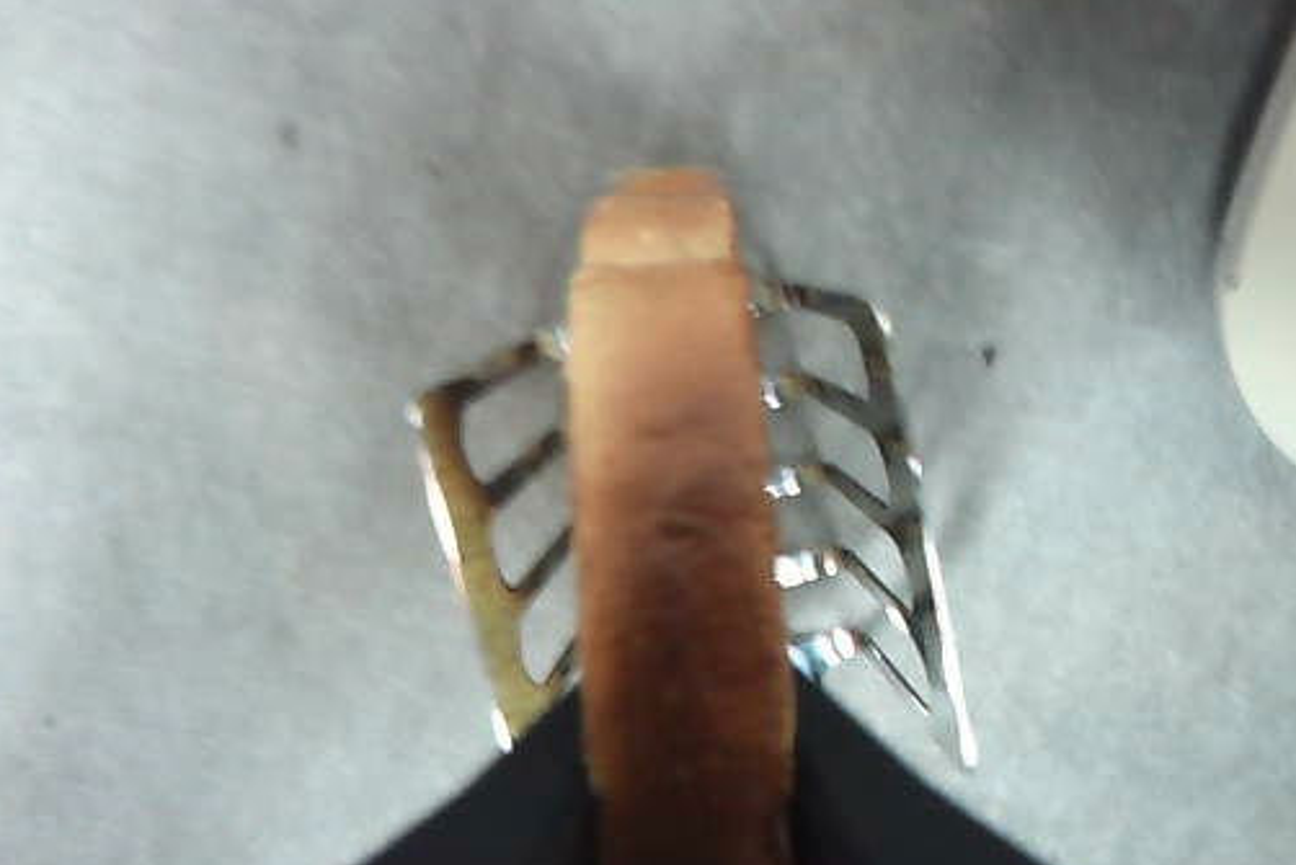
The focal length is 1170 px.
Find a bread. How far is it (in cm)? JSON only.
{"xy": [667, 429], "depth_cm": 9.4}
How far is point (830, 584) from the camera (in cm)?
25.3
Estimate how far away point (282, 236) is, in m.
0.238
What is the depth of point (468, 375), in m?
0.242
